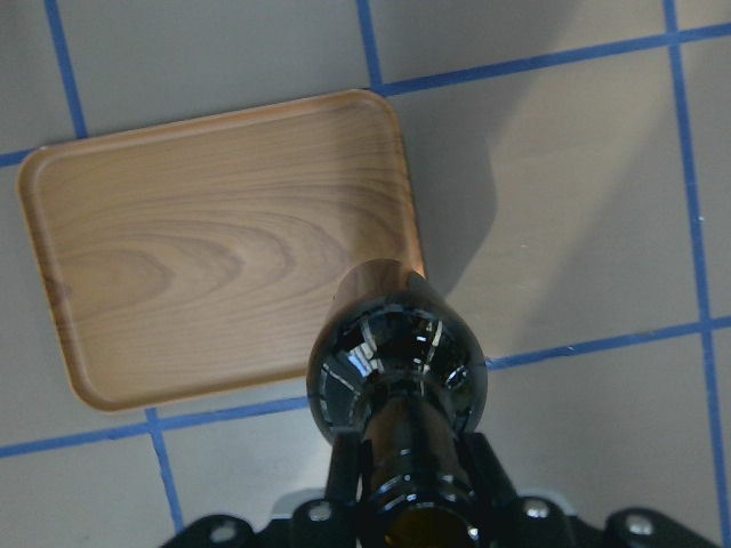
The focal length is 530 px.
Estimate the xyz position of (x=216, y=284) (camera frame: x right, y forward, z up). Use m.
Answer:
(-0.129, 0.441, -0.010)

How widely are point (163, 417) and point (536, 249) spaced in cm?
35.1

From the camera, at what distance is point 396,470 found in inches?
5.03

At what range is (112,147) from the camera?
0.426 meters

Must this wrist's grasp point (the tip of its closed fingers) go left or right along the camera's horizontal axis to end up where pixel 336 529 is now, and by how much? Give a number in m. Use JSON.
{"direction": "left", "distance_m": 0.019}

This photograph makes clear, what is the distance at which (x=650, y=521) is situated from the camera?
10.5 cm

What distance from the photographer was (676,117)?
1.420 feet

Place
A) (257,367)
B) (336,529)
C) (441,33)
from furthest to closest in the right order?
(257,367)
(441,33)
(336,529)

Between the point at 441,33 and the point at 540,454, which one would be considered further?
the point at 540,454

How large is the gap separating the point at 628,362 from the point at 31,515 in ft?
1.792

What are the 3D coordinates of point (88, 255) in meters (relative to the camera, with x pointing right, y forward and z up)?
(-0.233, 0.437, 0.015)

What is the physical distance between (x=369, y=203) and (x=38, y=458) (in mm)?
366

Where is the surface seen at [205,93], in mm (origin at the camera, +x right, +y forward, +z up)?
(-133, 424, 145)

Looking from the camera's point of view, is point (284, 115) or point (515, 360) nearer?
point (284, 115)

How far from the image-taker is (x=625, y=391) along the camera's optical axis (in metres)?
0.463

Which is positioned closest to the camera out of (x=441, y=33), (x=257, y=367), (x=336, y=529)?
(x=336, y=529)

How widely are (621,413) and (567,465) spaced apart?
2.62 inches

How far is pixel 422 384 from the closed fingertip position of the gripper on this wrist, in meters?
0.031

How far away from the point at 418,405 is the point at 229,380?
0.322m

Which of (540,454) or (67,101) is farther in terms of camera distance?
(540,454)

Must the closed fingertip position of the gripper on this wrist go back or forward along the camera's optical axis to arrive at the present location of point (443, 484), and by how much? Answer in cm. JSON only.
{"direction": "back", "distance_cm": 3.8}

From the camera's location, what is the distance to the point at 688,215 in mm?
444

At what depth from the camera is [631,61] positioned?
0.427m

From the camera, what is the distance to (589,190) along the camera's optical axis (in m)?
0.439

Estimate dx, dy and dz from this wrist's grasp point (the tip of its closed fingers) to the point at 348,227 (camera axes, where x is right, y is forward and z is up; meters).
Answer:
(-0.030, 0.275, 0.096)

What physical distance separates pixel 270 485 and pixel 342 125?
318mm

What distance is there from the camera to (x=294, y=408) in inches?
18.06
